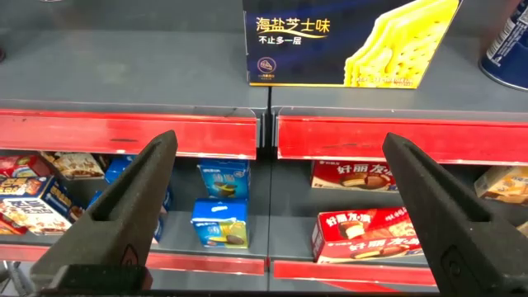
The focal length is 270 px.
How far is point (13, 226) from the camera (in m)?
0.537
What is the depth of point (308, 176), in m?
0.659
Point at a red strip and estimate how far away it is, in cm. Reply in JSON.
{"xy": [289, 269], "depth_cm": 55.0}
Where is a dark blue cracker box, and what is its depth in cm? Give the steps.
Position in the image: (226, 173)
Endpoints: (202, 178), (249, 179)
Apparent size = √((249 − 202)² + (179 − 178)²) = 47 px
Physical size ≈ 9.9 cm
Depth = focal length × physical size ÷ apparent size = 270 × 9.9 ÷ 47 = 56.9 cm
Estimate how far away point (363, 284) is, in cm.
54.9
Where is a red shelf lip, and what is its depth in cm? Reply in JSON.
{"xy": [215, 136], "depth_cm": 24.8}
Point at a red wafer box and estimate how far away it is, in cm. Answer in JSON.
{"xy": [367, 234], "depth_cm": 47.1}
